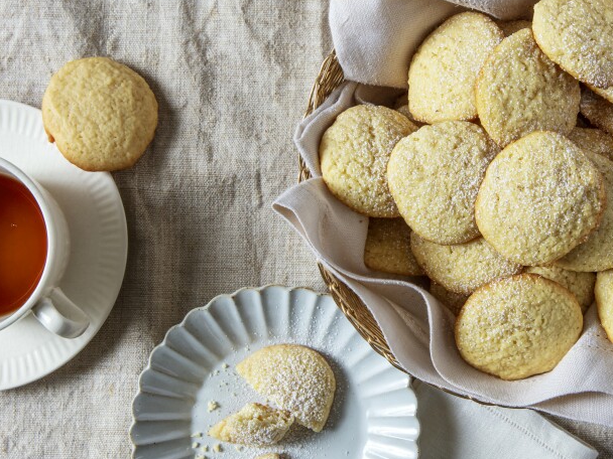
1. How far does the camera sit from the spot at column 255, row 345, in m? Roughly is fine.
0.52
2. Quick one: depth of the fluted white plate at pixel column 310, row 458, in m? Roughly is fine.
0.52
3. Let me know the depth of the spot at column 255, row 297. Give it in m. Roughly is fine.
0.51
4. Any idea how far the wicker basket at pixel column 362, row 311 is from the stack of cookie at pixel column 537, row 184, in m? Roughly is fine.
0.11
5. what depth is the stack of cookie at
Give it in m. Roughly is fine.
0.44
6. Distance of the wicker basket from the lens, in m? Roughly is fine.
0.47
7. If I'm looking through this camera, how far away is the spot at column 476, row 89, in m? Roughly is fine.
0.45
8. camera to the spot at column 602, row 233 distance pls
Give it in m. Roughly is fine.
0.46
